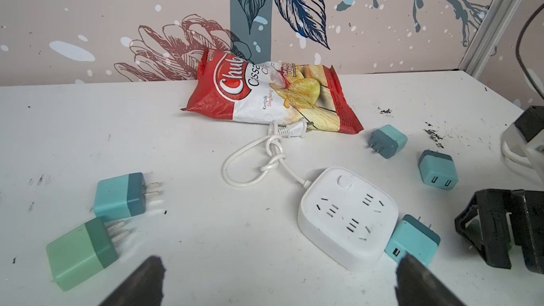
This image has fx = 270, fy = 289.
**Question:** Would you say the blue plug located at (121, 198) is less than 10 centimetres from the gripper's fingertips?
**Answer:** No.

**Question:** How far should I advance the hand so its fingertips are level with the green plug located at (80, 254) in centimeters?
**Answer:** 10.2

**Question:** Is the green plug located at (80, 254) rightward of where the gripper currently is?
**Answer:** No.

